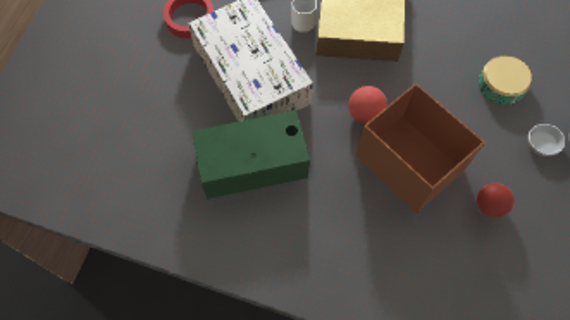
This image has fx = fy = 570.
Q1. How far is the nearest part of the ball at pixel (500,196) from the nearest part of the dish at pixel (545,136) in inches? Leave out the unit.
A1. 3.8

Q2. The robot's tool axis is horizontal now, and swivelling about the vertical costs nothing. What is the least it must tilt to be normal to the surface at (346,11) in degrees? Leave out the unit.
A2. 90

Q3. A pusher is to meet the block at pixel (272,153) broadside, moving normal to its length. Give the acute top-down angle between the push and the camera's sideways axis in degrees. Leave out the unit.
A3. 77

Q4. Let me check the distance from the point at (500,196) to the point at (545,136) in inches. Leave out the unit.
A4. 7.1

